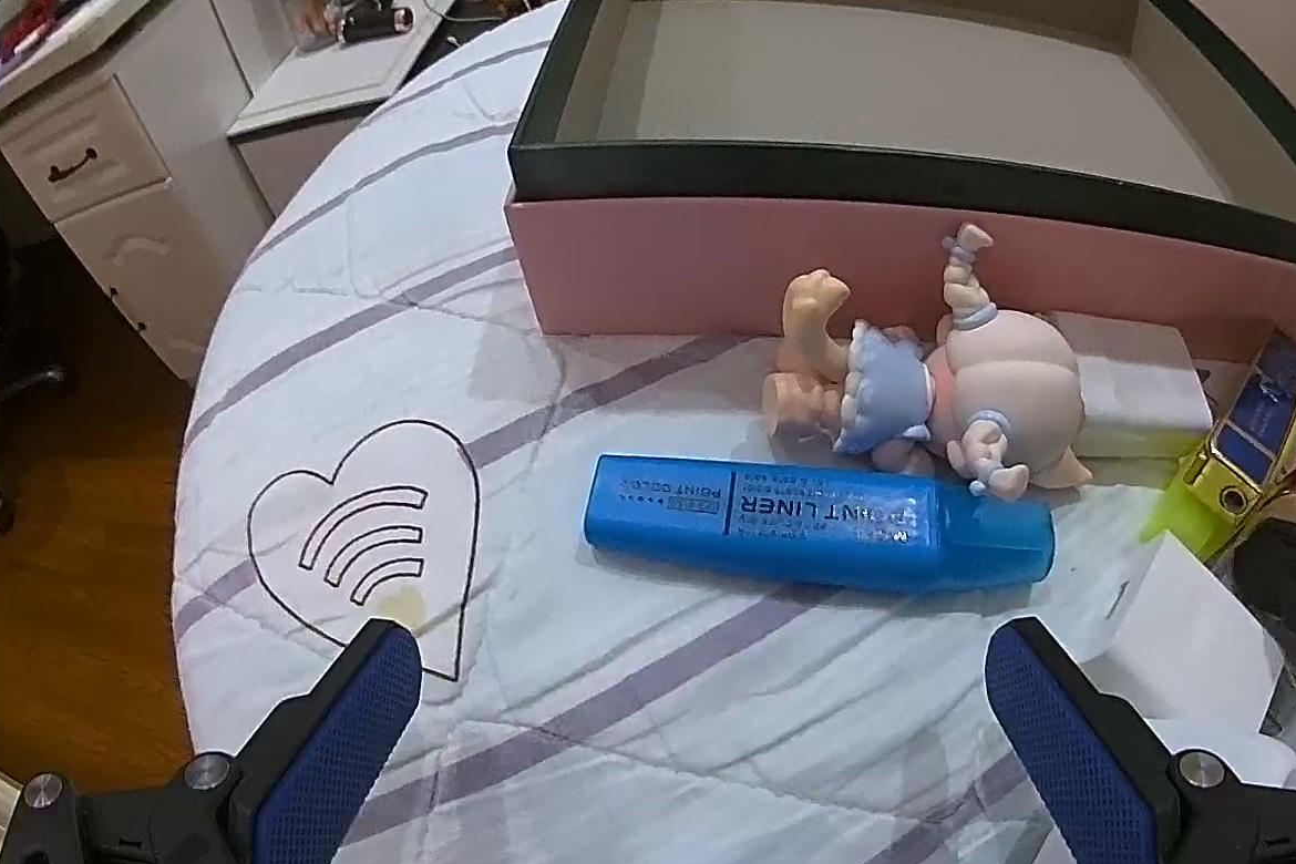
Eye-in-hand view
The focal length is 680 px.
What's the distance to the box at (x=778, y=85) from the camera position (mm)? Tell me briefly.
244 millimetres from the camera.
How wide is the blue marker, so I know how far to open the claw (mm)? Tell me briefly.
Close to 24 millimetres.
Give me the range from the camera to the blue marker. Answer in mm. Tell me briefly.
The blue marker sits about 140 millimetres away.
